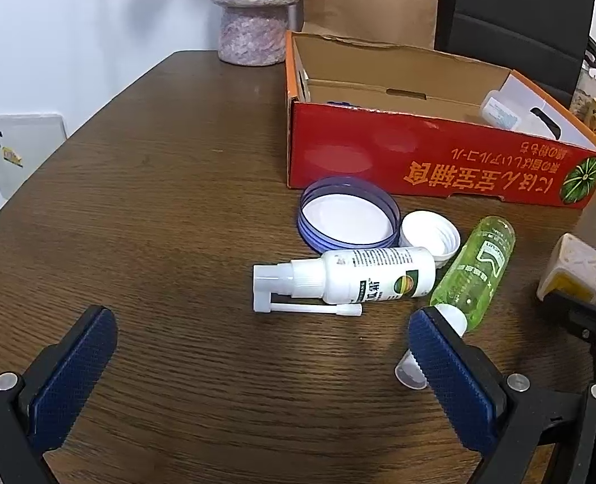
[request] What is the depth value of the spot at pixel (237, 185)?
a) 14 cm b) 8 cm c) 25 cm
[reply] c) 25 cm
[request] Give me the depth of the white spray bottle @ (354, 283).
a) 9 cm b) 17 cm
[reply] b) 17 cm
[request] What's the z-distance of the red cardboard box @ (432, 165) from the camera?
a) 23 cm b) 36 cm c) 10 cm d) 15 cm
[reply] a) 23 cm
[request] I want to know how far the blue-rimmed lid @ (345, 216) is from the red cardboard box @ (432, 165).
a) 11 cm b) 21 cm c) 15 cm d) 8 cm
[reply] d) 8 cm
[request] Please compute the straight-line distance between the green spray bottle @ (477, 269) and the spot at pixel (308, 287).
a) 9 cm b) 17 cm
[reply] a) 9 cm
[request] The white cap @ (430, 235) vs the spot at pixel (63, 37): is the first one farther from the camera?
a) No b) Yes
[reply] a) No
